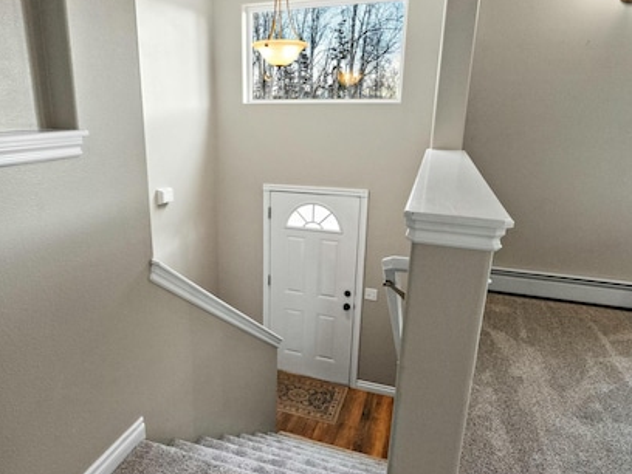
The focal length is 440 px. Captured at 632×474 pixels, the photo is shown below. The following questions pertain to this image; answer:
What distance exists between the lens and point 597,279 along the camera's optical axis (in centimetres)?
321

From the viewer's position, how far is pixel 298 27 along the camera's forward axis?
4128 millimetres

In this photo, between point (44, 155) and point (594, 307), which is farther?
point (594, 307)

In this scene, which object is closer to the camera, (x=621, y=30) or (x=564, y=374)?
(x=564, y=374)

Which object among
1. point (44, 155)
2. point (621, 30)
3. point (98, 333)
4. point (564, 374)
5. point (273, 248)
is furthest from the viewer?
point (273, 248)

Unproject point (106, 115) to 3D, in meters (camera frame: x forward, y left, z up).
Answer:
(1.49, 0.75, 0.43)

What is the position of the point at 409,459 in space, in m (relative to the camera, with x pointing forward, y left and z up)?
(1.30, -0.26, -0.63)

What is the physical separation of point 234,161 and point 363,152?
130 cm

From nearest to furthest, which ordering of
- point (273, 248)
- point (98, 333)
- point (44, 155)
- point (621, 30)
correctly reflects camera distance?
point (44, 155) < point (98, 333) < point (621, 30) < point (273, 248)

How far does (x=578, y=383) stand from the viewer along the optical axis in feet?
7.60

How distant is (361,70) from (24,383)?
370 cm

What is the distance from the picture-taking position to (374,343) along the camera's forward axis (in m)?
4.63

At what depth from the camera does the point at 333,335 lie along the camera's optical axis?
4729 millimetres

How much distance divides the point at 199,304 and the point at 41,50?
1.32 meters

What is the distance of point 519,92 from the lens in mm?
3108

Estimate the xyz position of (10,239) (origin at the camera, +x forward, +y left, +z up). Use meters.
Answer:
(1.17, 0.88, -0.01)

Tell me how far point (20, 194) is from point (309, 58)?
3470 millimetres

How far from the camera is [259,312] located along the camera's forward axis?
4.86m

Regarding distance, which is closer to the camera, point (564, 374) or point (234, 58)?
point (564, 374)

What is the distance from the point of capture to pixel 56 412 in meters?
1.40

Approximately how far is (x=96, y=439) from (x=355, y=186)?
3138 mm

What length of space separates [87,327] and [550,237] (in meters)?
3.00

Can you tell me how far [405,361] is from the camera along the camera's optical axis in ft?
3.98
